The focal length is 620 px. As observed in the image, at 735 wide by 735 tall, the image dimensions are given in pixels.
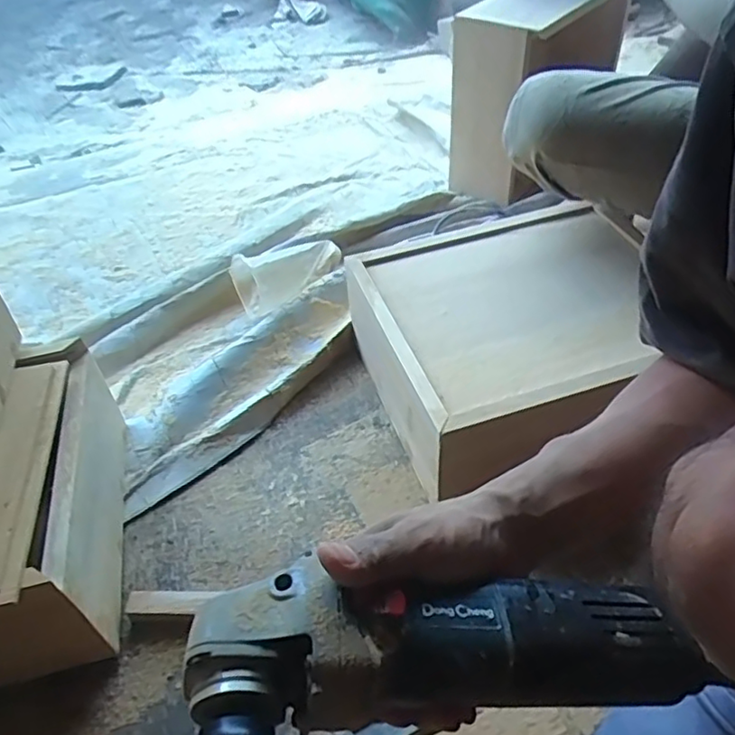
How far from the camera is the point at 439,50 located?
1.834 meters

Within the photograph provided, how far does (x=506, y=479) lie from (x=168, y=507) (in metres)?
0.467

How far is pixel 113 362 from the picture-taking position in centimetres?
84.7

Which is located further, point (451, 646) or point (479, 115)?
point (479, 115)

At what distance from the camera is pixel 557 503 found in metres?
0.357

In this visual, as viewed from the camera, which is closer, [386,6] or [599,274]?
[599,274]

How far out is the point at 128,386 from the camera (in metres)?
0.833

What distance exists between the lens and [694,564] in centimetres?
20.5

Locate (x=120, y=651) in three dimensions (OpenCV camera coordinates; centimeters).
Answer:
(-23.5, 27.1, 58.6)

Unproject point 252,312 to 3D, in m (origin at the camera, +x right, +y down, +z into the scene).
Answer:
(-0.171, -0.081, 0.915)

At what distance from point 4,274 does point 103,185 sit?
0.967ft

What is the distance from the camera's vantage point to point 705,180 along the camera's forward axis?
31.5cm

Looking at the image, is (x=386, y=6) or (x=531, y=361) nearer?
(x=531, y=361)

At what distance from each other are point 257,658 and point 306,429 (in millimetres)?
506

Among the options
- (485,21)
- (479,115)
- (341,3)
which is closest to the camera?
(485,21)

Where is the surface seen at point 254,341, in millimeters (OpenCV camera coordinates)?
(-155, -35, 844)

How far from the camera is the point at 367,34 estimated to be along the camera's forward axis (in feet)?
6.775

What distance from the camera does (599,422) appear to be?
1.278ft

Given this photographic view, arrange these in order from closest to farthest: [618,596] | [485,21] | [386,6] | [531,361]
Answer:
[618,596] → [531,361] → [485,21] → [386,6]

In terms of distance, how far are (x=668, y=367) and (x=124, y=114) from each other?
1.853 metres

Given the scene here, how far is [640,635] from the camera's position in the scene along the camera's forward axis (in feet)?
1.030

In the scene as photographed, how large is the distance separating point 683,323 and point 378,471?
1.365 ft

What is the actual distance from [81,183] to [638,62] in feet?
4.476
